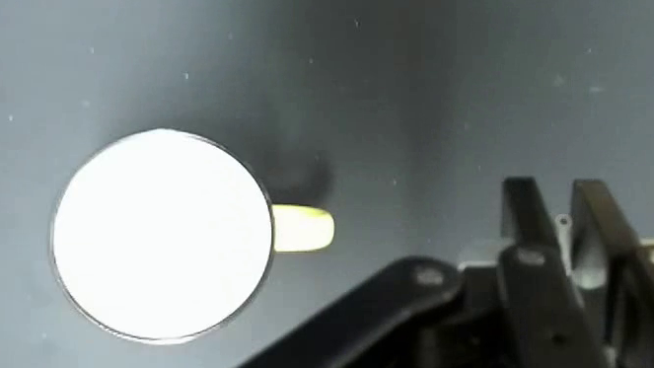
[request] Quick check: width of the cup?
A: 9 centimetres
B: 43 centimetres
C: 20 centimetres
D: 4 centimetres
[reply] A
